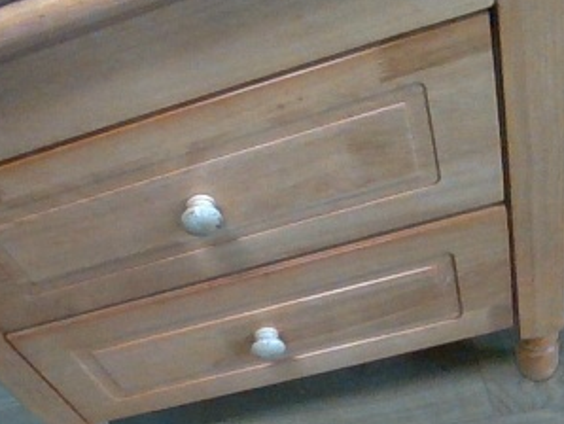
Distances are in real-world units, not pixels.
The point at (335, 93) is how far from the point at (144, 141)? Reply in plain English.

That's roughly 11.1 centimetres.

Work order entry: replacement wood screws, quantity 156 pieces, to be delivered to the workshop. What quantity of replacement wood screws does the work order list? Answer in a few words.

156 pieces

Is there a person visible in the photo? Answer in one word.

No

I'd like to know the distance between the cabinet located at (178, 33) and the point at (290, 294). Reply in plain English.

They're about 22.8 centimetres apart.

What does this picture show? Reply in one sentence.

It shows a tilted close-up of a light wooden piece of furniture with drawers that have round white knobs, standing on a floor.

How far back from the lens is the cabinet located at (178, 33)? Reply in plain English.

Roughly 38.6 centimetres.

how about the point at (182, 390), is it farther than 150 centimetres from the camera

no

